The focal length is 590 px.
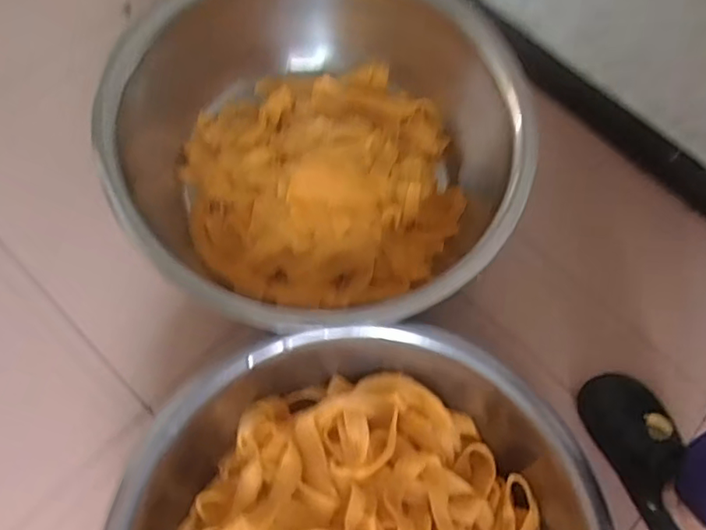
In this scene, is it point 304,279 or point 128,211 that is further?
point 304,279

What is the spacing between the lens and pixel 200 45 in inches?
38.85

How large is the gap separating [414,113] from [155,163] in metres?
0.433

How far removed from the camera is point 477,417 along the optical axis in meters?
0.825

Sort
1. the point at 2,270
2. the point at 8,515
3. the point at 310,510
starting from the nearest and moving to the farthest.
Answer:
the point at 310,510 < the point at 8,515 < the point at 2,270

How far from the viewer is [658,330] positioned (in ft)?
3.032

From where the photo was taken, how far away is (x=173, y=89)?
3.285ft

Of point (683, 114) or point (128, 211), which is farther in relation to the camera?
point (683, 114)

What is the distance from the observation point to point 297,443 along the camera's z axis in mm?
743

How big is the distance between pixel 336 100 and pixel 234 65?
0.199 meters

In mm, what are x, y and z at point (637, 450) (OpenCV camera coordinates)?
(399, 259, 837)

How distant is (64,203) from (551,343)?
77.8 centimetres

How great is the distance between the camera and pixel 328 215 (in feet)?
2.805

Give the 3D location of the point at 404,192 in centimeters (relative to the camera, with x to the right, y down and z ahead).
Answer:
(7.8, -10.9, 87.9)

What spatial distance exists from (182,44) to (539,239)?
0.668m

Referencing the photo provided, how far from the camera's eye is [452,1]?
2.950ft

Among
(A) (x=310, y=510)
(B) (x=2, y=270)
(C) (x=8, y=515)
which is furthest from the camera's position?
(B) (x=2, y=270)

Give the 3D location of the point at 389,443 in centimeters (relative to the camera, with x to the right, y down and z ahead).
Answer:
(4.7, 23.0, 77.1)

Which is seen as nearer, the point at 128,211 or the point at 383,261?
the point at 128,211

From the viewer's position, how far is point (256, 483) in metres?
0.732

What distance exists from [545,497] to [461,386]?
0.171 metres

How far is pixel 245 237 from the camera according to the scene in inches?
34.79

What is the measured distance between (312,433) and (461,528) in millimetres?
212
